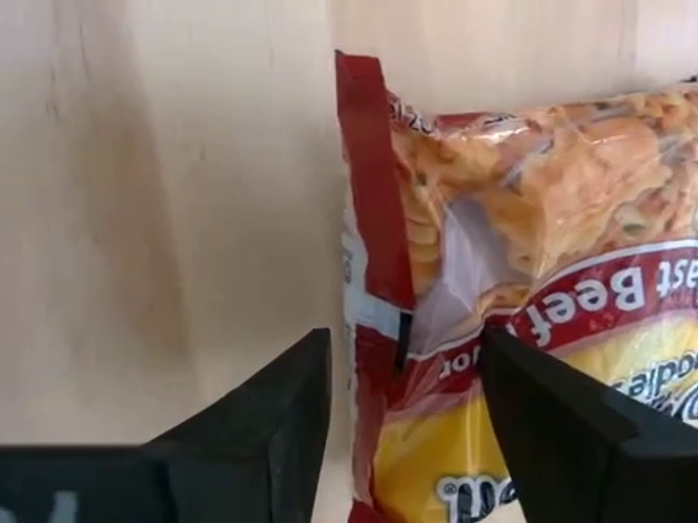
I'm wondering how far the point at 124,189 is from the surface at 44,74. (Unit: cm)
2.4
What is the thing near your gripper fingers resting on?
The noodle packet is resting on a light wooden surface.
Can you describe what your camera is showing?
I see my two black gripper fingers at the edge of a shiny noodle packet with red and yellow printing, which lies on a pale wooden surface.
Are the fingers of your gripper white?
No, my gripper fingers are black.
